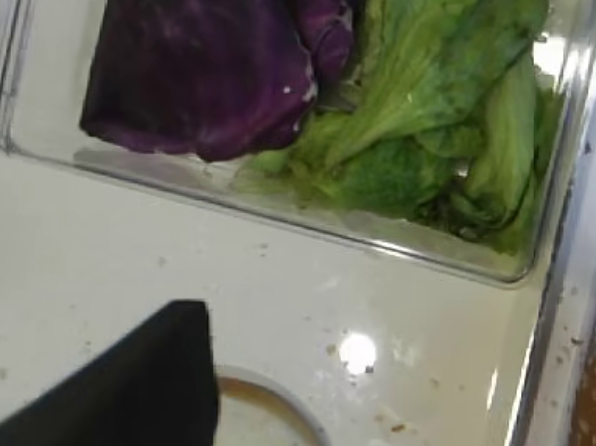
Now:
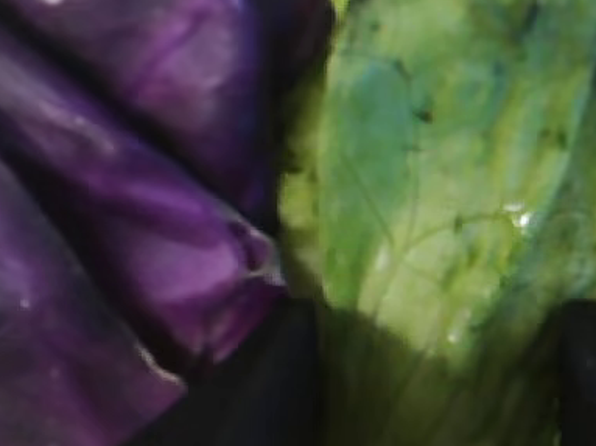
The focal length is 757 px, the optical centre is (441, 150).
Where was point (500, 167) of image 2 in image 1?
out of view
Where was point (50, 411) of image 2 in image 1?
[256, 59]
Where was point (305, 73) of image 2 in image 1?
out of view
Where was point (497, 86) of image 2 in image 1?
out of view
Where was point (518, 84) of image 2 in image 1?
out of view
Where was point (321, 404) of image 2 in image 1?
on the gripper
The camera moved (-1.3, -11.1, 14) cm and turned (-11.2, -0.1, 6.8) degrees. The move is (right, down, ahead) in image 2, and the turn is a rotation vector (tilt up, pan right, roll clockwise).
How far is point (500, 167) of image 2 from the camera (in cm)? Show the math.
In image 1: out of view, so can't triangulate
Depth: about 10.2 cm
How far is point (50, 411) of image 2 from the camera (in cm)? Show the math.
In image 1: (256, 59)
Lens distortion: small
Corrected for the turn = (256, 59) rotated by (11.2, 0.1, -6.8) degrees = (231, -72)
Disparity in y = -72 - 411 = -483 px
Pixels from centre = -72 - 150 = -222 px
Depth = (focal length * move down - pixels from centre * move ahead) / disparity = (757 * (-11.1) - (-222) * 14) / (-483) = (-8402.7 - (-3108)) / (-483) = -5294.7 / (-483) = 11.0 cm
